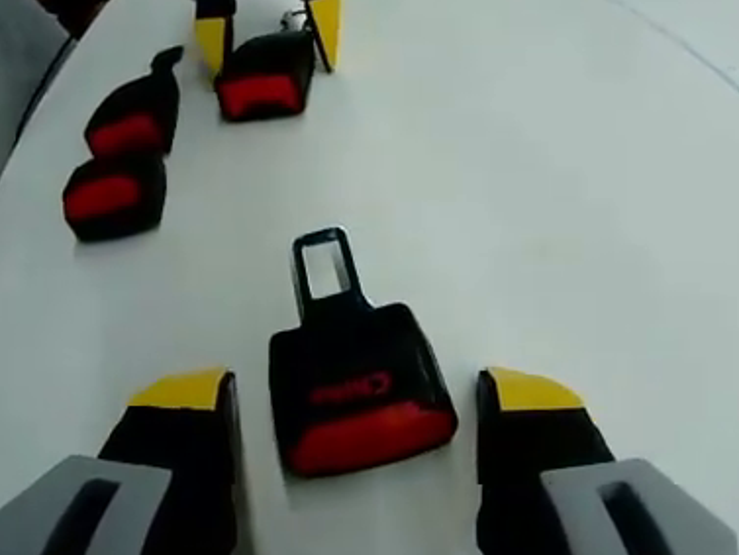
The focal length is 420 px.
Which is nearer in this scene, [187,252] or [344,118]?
[187,252]

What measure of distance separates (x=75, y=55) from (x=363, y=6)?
1.174ft

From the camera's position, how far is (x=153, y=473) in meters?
0.07

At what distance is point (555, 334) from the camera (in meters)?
0.14

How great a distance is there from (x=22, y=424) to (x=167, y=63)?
0.29m

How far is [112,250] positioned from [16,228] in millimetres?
104

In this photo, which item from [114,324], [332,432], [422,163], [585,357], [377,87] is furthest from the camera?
[377,87]

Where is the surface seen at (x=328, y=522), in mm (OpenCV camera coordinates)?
(-12, 82, 119)

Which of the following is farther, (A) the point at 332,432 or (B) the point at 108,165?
(B) the point at 108,165

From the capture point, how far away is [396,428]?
10.5 cm

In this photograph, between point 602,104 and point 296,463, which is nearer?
point 296,463

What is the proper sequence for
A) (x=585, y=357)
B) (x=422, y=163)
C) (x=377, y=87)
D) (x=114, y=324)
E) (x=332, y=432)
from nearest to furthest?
1. (x=332, y=432)
2. (x=585, y=357)
3. (x=114, y=324)
4. (x=422, y=163)
5. (x=377, y=87)

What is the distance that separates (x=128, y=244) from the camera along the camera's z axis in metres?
0.19

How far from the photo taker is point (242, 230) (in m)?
0.18

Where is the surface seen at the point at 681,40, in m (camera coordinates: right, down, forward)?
(0.290, -0.191, 0.248)

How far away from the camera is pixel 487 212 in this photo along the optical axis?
0.580 ft

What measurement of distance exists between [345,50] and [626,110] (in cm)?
19.8

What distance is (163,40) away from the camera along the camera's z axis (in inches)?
12.73

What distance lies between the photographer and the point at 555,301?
0.15 metres

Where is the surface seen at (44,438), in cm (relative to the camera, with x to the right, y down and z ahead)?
(-13.9, 8.1, 13.2)

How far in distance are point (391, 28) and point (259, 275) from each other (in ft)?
0.74

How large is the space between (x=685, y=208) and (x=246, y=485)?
0.745 ft

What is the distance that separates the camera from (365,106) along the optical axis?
0.22 m
